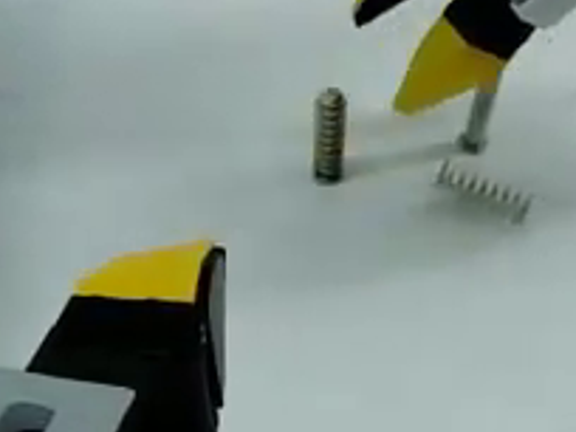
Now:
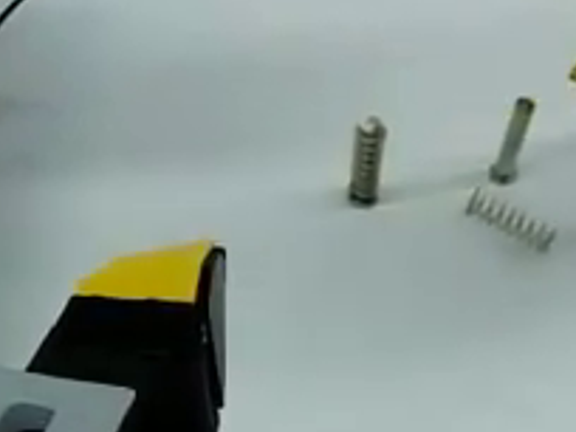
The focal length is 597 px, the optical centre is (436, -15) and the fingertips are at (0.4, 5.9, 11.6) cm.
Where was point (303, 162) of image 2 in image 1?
[265, 140]
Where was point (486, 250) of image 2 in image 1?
[459, 224]
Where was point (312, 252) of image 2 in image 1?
[286, 235]
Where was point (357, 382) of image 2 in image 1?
[335, 370]
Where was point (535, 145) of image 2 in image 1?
[504, 111]
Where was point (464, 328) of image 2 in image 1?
[442, 308]
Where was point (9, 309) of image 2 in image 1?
out of view
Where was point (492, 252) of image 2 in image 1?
[466, 226]
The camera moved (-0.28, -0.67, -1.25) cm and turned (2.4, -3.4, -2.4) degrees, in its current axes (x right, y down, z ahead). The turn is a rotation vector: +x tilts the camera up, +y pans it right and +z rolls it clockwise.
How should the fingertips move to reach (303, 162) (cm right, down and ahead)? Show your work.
In image 1: (265, 140)
Lens distortion: too large to triangulate
Estimated depth ≈ 32.9 cm
Right of the camera ≈ -7.7 cm
Down from the camera ≈ 10.2 cm
Offset = (right, down, depth) - fingertips = (-7.7, 10.2, 32.9) - (0.4, 5.9, 11.6) = (-8.1, 4.3, 21.3) cm
If I closed now, would that point be between the fingertips? no
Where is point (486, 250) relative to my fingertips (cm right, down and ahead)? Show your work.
In image 1: (459, 224)
Lens distortion: too large to triangulate
Estimated depth ≈ 29.4 cm
Right of the camera ≈ 2.7 cm
Down from the camera ≈ 14.1 cm
Offset = (right, down, depth) - fingertips = (2.7, 14.1, 29.4) - (0.4, 5.9, 11.6) = (2.3, 8.2, 17.8) cm
If I closed now, would that point be between the fingertips? no
